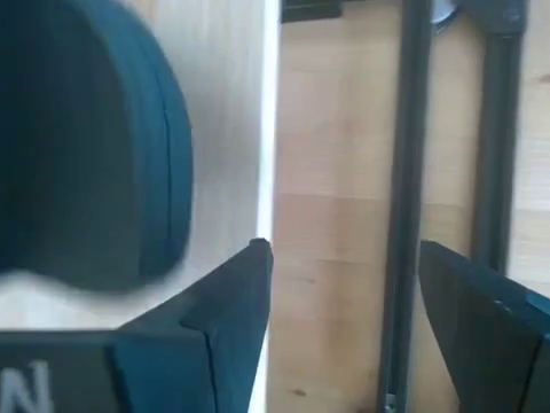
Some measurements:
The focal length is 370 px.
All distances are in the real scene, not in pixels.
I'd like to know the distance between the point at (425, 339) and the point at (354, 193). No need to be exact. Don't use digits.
eleven centimetres
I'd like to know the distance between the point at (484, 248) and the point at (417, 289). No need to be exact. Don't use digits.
five centimetres
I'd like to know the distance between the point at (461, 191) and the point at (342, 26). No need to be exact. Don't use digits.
fifteen centimetres
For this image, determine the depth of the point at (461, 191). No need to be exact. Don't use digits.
twenty-four centimetres
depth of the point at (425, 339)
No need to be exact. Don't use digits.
twenty-five centimetres
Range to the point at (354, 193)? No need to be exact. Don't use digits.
twenty-seven centimetres
